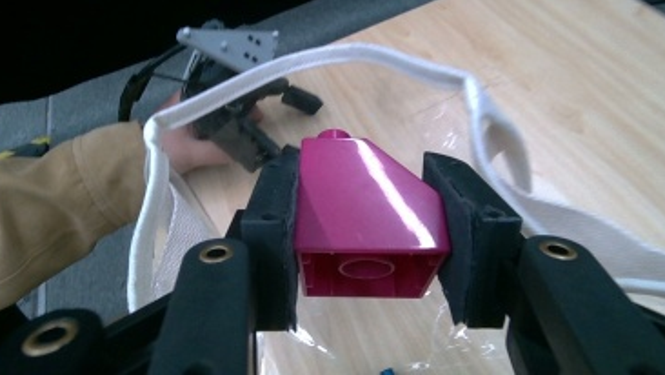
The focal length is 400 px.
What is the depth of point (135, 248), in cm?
14.2
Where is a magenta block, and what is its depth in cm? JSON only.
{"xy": [369, 226], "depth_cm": 8.8}
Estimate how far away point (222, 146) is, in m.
0.35
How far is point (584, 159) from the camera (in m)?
0.35
